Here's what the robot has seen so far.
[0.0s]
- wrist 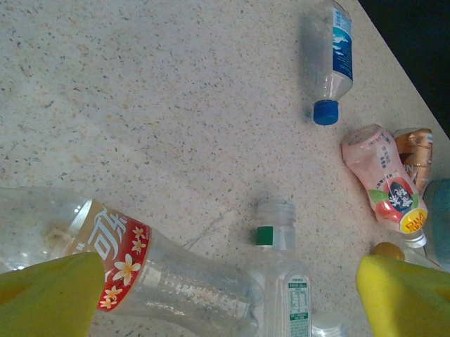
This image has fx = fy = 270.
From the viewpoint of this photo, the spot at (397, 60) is 559 mm away.
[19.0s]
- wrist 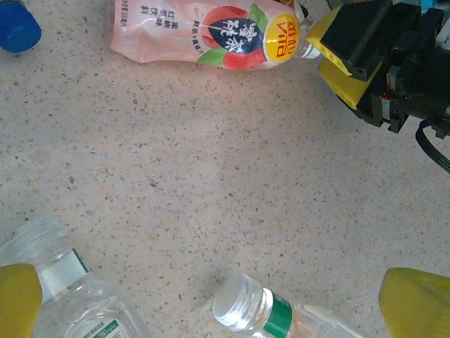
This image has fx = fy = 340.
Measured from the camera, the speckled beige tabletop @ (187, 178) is 299 mm away.
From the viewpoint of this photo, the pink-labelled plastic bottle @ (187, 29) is 274 mm away.
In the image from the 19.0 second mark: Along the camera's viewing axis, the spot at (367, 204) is 390 mm out.
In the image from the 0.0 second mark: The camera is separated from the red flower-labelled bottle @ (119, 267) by 163 mm.
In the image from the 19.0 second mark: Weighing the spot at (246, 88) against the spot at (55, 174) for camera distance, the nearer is the spot at (55, 174).
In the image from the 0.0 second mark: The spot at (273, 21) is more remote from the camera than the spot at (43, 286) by 291 mm.
